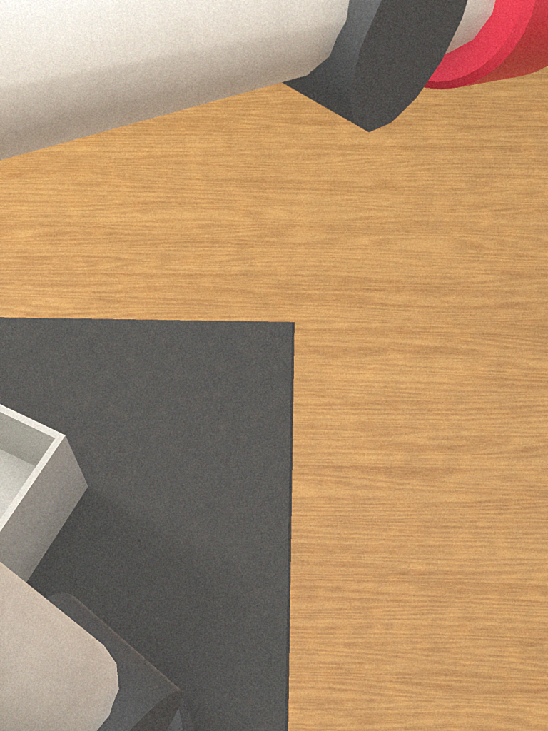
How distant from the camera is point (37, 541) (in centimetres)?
57.4

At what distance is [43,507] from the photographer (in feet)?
1.848

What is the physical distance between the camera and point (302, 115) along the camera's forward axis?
2.067m

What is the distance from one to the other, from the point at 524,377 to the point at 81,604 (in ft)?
4.623

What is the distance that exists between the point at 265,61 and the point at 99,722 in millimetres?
270

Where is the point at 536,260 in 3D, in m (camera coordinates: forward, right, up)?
(1.865, 0.516, 0.207)

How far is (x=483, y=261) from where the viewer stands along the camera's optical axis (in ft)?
6.116

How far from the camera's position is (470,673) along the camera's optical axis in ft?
4.811

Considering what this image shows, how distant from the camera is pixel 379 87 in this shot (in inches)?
11.04

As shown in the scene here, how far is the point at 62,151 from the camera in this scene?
6.622ft

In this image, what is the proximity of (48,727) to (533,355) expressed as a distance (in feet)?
5.036

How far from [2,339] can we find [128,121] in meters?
0.499

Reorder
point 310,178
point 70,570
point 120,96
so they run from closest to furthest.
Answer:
point 120,96, point 70,570, point 310,178

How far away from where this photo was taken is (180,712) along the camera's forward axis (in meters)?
0.511

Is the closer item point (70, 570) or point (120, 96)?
point (120, 96)

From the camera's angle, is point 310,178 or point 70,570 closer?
point 70,570

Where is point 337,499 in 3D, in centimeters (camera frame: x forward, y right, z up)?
(161.4, 10.9, -22.8)

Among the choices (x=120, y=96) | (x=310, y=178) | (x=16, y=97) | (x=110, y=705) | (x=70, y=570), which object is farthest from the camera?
(x=310, y=178)

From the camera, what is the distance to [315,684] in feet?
4.789

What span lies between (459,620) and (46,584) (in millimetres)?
1057

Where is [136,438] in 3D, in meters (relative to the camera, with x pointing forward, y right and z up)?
(0.632, -0.092, -0.049)

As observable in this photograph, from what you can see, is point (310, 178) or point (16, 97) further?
point (310, 178)
